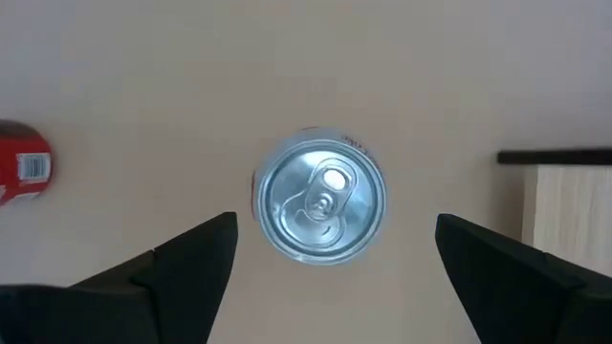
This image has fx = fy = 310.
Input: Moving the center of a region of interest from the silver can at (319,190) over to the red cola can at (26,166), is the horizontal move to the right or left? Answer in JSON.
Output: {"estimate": "left"}
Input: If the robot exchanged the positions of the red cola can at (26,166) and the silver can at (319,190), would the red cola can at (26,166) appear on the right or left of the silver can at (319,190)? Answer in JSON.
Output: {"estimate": "right"}
